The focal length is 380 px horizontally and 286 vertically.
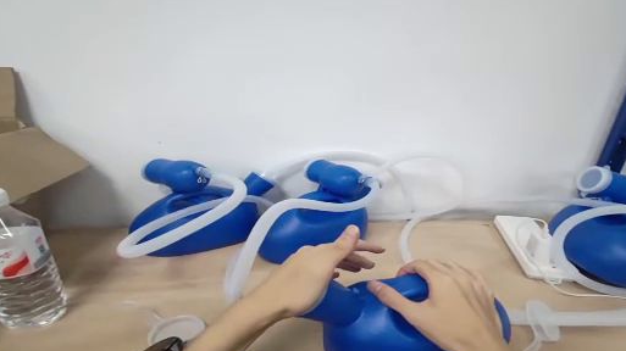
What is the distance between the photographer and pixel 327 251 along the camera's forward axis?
336 millimetres

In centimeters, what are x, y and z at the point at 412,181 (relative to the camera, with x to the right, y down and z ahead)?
(20.6, 1.9, 76.5)

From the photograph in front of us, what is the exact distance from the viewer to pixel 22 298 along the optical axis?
0.449m

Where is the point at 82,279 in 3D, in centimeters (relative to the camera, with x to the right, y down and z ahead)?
(-34.1, 20.7, 58.9)

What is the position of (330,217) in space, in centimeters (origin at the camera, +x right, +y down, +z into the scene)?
(3.1, 9.2, 62.0)

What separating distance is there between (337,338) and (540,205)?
2.169 ft

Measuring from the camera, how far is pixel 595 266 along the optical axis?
21.07 inches

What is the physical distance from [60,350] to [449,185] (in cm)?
69.2

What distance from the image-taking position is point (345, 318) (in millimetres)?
381

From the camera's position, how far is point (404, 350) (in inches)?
14.19

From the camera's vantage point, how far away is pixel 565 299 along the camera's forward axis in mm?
521

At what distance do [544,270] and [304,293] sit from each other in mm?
436

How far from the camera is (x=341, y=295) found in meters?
0.384

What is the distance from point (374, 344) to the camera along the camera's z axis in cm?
36.7

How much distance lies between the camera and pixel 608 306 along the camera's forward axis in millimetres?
502
